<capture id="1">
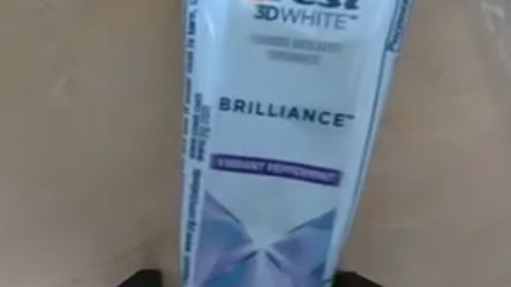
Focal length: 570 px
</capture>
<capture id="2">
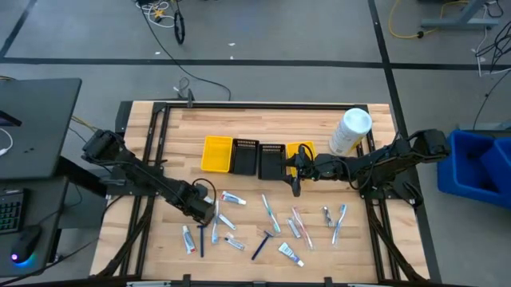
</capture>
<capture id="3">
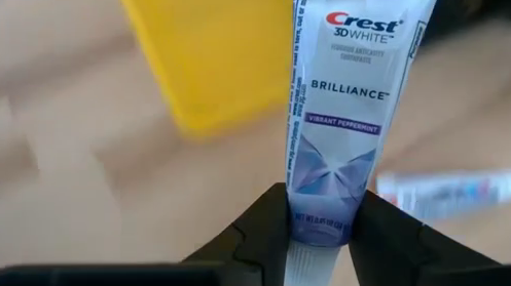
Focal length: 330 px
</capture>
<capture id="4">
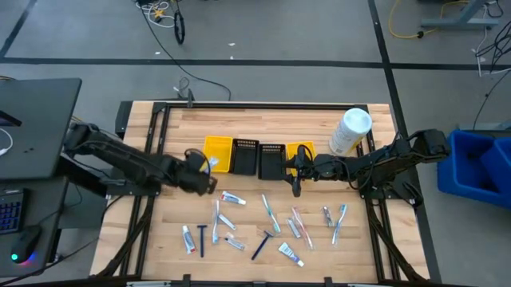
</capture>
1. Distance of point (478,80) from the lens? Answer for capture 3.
Around 23.3 centimeters.
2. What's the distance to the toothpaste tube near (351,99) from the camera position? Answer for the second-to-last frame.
The toothpaste tube near (351,99) sits about 6.8 centimeters away.
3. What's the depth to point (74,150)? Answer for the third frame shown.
Point (74,150) sits about 20.9 centimeters away.
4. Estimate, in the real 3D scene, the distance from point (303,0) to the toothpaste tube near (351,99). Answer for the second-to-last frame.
Roughly 2.2 centimeters in a straight line.
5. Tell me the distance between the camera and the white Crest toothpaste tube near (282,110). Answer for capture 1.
Close to 8.2 centimeters.
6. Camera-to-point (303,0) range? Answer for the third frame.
Estimated at 6.2 centimeters.
